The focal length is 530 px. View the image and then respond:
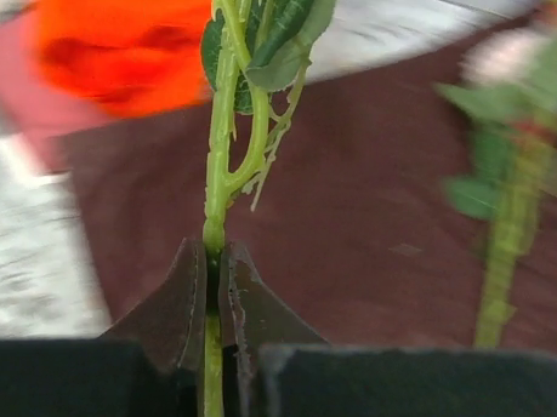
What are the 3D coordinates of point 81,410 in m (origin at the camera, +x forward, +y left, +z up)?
(0.030, 0.012, -0.012)

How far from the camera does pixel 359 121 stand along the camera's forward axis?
0.45 metres

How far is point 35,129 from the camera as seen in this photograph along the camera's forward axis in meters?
0.39

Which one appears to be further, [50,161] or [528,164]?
[528,164]

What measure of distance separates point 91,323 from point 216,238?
318mm

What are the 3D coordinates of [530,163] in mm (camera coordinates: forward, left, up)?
(414, -187, 35)

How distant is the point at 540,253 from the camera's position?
0.41 metres

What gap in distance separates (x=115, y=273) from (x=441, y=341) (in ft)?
0.78

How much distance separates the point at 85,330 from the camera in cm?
40.8

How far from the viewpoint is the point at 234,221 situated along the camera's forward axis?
40.9cm

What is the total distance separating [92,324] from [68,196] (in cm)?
11.6

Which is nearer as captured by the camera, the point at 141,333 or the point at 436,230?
the point at 141,333

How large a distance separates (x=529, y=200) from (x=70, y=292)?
0.37 m

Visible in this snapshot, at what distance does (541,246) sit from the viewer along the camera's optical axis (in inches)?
16.17

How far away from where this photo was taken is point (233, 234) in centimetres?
40.6

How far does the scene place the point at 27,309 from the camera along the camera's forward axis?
41.7 centimetres

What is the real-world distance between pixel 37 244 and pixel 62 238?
0.077 ft

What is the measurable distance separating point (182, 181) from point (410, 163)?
0.619 ft

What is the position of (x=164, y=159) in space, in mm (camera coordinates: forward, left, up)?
(375, 84, 36)

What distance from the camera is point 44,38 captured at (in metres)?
0.36

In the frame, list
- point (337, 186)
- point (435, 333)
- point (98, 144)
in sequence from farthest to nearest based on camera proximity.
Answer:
point (337, 186) > point (435, 333) > point (98, 144)

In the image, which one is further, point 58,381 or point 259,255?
point 259,255

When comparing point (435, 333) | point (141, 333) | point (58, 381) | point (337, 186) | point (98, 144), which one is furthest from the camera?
point (337, 186)
